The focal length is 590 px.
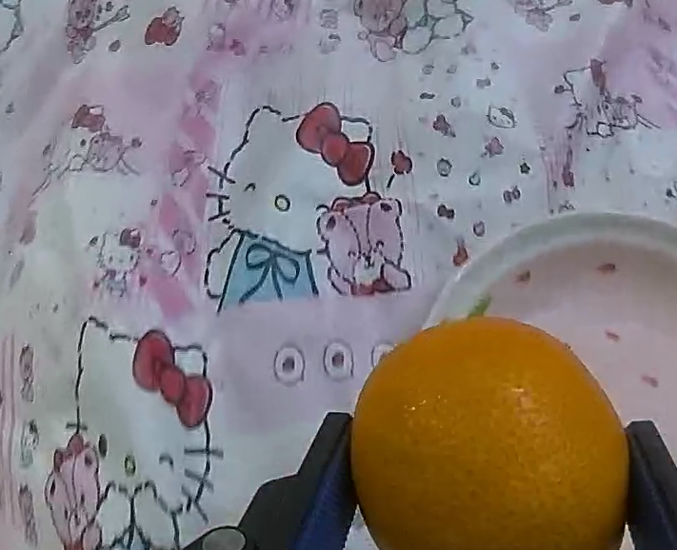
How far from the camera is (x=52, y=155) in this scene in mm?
325

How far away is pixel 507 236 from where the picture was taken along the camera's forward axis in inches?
11.11

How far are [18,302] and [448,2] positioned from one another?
339 mm

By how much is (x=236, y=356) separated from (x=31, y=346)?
4.65 inches

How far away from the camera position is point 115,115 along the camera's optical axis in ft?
1.117

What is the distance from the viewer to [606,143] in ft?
1.051

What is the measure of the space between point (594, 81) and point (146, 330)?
0.960 feet

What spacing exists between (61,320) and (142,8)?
22.7cm

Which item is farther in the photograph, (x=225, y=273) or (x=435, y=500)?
(x=225, y=273)

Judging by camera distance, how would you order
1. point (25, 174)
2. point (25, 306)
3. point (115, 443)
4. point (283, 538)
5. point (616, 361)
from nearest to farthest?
point (283, 538)
point (115, 443)
point (616, 361)
point (25, 306)
point (25, 174)

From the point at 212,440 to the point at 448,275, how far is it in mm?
139

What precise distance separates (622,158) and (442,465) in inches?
11.42

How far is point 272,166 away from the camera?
324 mm

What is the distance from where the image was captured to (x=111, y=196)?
0.307 meters

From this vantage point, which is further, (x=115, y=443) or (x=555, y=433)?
(x=115, y=443)

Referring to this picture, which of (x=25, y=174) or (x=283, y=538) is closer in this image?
(x=283, y=538)

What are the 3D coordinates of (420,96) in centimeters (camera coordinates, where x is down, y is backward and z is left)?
(-10.6, -33.6, -4.6)

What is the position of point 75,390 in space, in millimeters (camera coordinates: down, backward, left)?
(53, -258, 128)

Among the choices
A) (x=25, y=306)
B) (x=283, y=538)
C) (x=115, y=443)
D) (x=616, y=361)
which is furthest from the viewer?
(x=25, y=306)

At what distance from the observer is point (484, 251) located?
0.918ft

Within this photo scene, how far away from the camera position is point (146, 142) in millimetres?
336

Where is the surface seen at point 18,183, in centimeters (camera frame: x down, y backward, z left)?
(-5.6, -33.0, 20.7)

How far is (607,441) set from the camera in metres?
0.090
